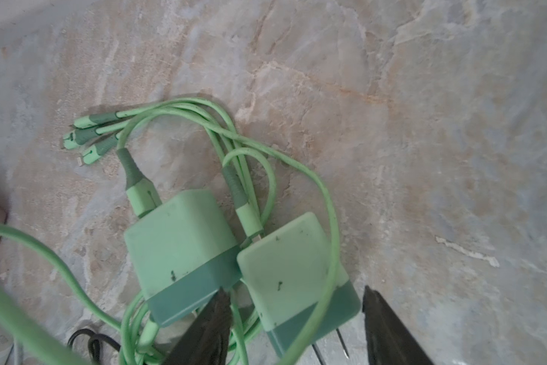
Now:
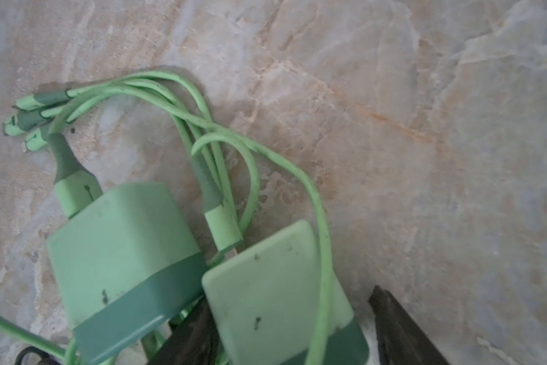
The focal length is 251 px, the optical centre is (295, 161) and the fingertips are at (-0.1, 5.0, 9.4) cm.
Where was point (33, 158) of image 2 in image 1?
[76, 170]
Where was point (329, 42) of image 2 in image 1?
[302, 43]
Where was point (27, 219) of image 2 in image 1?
[74, 221]
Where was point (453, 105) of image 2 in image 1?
[395, 73]
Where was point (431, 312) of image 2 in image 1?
[401, 226]
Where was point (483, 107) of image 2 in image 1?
[415, 71]
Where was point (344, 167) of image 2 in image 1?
[324, 131]
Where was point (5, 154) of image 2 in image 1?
[50, 171]
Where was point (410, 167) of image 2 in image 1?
[371, 123]
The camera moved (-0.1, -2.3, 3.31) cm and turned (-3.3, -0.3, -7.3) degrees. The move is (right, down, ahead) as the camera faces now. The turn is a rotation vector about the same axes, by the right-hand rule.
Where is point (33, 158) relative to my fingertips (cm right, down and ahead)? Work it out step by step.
In image 1: (76, 170)
Lens distortion: small
With the camera's turn undone = (76, 170) rotated by (3.3, 0.3, 7.3) degrees = (79, 128)
Shift in x = 79 − 33 = 46 px
Pixels from centre = 79 − 295 = -216 px
Depth = (focal length × move right − pixels from centre × move ahead) / shift = (251 × (-0.1) − (-216) × 3.31) / 46 = (-25.1 − (-714.96)) / 46 = 689.86 / 46 = 15.0 cm
Right of the camera = (x − centre x) × depth / focal length = (33 − 295) × 15.0 / 251 = -15.7 cm
Down from the camera = (y − centre y) × depth / focal length = (158 − 161) × 15.0 / 251 = -0.2 cm
Offset = (right, down, depth) − fingertips = (-15.7, -0.2, 15.0) − (-0.1, 5.0, 9.4) = (-15.6, -5.2, 5.6) cm
Between the fingers? no
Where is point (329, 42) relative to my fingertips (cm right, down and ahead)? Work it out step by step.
In image 1: (302, 43)
Lens distortion: small, but non-square pixels can throw off triangulation
Depth ≈ 10.5 cm
Right of the camera ≈ 1.4 cm
Down from the camera ≈ -4.7 cm
Offset = (right, down, depth) − fingertips = (1.4, -4.7, 10.5) − (-0.1, 5.0, 9.4) = (1.5, -9.7, 1.1) cm
Between the fingers? no
